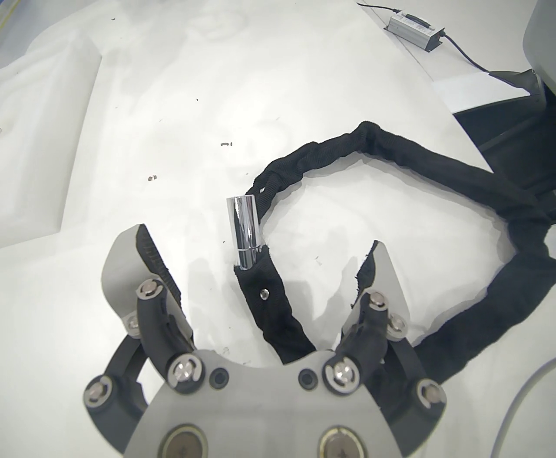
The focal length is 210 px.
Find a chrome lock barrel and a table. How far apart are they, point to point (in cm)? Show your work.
Chrome lock barrel: pixel (243, 230), depth: about 12.5 cm
Table: pixel (304, 86), depth: about 21.2 cm
Offset across the image: about 16.0 cm
Depth offset = 21.2 - 12.5 = 8.7 cm
Distance = sqrt(offset across the image^2 + depth offset^2) = sqrt(16.0^2 + 8.7^2) = 18.2 cm
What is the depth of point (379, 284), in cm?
9.3
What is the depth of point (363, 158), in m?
0.176
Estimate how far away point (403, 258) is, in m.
0.147
